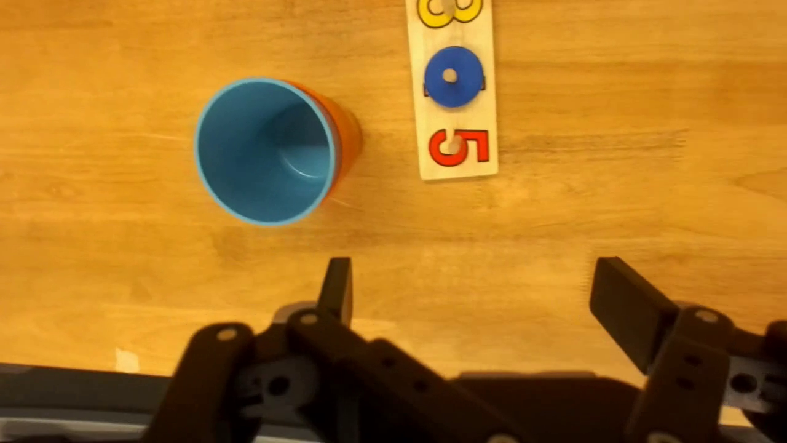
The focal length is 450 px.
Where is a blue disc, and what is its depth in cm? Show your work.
Location: (465, 91)
Edge pixels: (454, 46), (454, 107)
Size in pixels = 107 - 46 = 61 px
Real size ≈ 3.8 cm
Distance = focal length * real size / size in pixels = 450 * 3.8 / 61 = 28.0 cm
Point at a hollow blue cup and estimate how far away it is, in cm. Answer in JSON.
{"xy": [246, 154], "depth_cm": 28.9}
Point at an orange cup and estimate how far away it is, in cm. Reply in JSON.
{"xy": [347, 132], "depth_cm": 28.4}
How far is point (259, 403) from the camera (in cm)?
10.9
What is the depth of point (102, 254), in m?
0.40
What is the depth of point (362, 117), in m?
0.33
